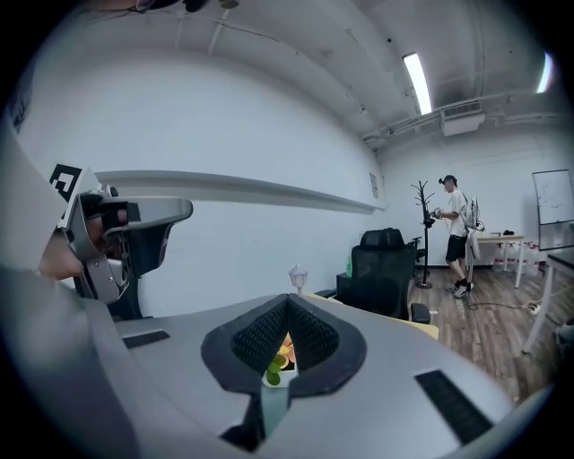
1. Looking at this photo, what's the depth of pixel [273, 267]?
about 4.1 feet
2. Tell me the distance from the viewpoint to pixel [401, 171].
about 8.6 feet
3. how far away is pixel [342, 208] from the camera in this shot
about 6.5 feet
